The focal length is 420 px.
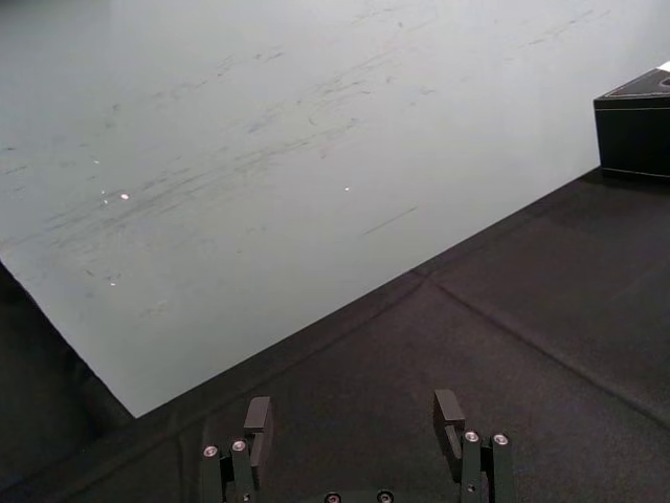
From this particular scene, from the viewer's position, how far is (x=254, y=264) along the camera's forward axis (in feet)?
2.232

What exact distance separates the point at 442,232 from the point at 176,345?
50.3 centimetres

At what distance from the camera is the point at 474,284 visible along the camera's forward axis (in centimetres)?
50.0

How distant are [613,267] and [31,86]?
759 millimetres

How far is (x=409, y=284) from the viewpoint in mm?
570

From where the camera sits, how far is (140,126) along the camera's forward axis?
1.948 ft

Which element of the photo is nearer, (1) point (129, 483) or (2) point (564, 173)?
(1) point (129, 483)

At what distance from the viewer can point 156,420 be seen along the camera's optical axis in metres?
0.532

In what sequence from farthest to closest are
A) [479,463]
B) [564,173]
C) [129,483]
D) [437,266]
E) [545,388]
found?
1. [564,173]
2. [437,266]
3. [129,483]
4. [545,388]
5. [479,463]

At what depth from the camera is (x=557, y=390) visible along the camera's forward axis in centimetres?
31.1

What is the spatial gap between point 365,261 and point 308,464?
411 millimetres

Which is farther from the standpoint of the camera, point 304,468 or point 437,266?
point 437,266

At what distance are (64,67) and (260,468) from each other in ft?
2.112

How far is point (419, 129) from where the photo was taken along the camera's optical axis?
2.282 ft

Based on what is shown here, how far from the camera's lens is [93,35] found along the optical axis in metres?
0.571

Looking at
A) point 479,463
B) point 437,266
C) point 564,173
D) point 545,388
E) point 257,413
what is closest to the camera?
point 479,463

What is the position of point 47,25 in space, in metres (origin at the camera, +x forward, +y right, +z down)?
(0.568, -0.401, -0.312)

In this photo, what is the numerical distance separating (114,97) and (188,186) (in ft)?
0.512

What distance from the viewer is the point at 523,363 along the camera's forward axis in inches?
13.97

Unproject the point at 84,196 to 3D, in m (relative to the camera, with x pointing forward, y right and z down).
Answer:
(0.602, -0.372, -0.081)

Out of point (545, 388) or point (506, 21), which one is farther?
point (506, 21)

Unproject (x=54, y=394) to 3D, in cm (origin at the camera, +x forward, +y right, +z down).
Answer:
(58.6, -40.4, 20.4)

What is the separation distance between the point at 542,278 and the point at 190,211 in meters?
0.492
